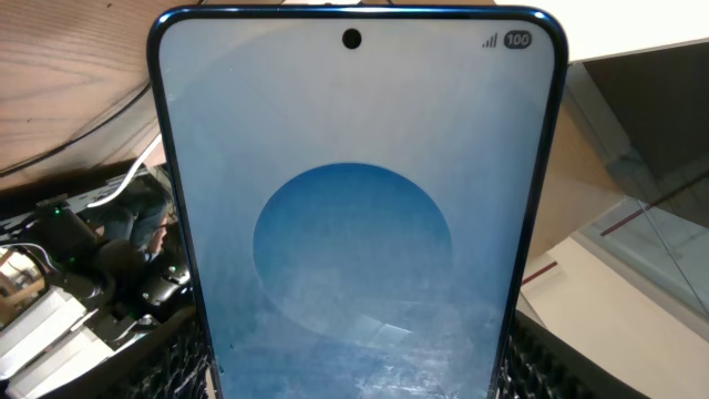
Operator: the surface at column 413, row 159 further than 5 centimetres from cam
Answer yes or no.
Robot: yes
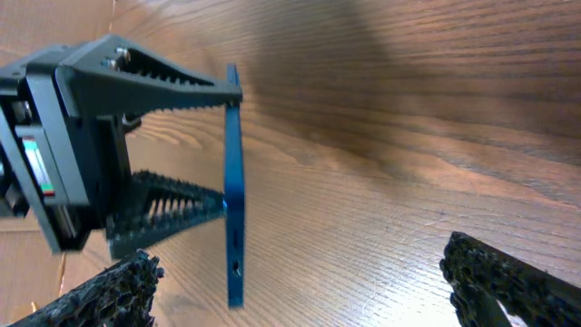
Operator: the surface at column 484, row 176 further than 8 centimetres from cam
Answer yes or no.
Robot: yes
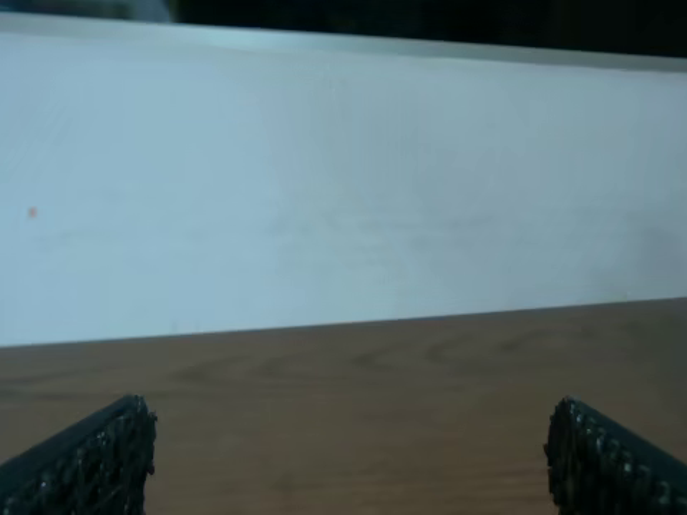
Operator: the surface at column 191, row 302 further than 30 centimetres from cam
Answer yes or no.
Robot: yes
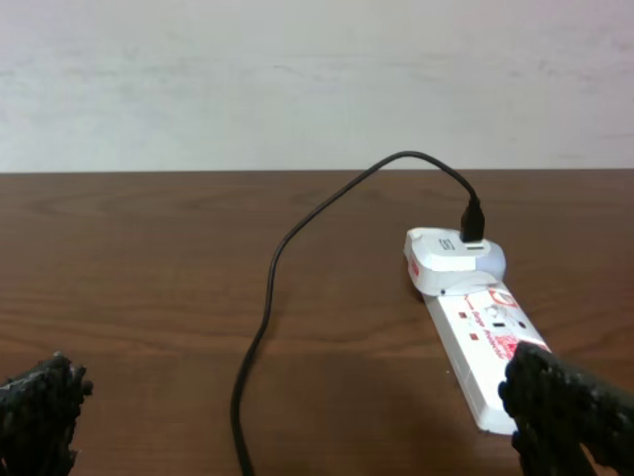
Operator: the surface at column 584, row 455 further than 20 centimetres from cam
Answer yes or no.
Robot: no
